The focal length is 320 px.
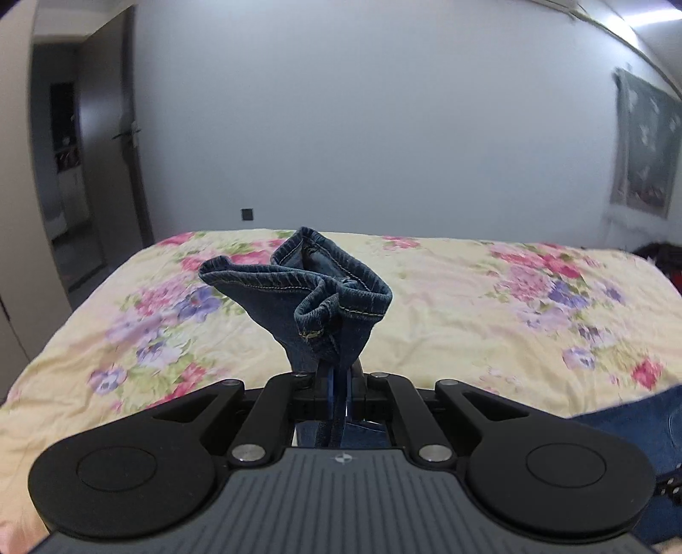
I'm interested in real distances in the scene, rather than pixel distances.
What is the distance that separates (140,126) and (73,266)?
1.65 meters

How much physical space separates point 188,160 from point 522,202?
7.002 feet

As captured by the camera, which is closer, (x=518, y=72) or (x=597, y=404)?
(x=597, y=404)

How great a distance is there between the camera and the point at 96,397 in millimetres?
365

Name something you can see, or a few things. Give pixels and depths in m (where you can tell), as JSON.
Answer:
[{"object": "floral bed", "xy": [469, 307], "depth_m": 0.583}, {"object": "jeans", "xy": [316, 298]}]

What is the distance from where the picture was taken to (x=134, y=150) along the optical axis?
1.53 meters

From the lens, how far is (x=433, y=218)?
5.956ft

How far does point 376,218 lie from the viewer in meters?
1.85

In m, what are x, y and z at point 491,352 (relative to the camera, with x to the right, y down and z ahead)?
(0.244, 0.108, 0.473)

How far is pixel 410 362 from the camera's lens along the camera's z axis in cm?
45.9

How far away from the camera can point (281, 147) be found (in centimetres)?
170.5

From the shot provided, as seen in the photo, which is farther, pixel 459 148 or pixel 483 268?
pixel 459 148

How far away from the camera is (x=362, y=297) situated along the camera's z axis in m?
0.11

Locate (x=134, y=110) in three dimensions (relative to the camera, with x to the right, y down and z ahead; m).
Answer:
(-1.269, -1.082, 1.425)

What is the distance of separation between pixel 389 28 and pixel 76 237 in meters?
3.85

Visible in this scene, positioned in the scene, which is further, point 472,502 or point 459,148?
point 459,148

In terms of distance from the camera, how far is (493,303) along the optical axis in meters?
0.59

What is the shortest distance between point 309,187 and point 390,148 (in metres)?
0.52
